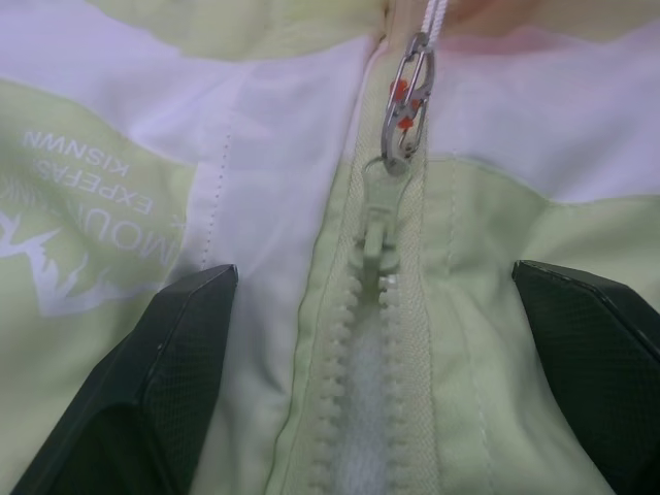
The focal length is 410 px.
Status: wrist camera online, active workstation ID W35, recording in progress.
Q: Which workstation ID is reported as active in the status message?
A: W35
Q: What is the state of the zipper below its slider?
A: Open, with the teeth separated
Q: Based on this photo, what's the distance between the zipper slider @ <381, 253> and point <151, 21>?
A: 0.113 meters
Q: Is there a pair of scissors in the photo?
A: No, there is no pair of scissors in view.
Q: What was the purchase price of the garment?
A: The price of the garment cannot be determined from the photo.
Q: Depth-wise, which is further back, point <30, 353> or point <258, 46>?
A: point <258, 46>
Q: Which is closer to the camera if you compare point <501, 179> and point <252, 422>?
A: point <252, 422>
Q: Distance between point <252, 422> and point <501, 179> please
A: 0.084 meters
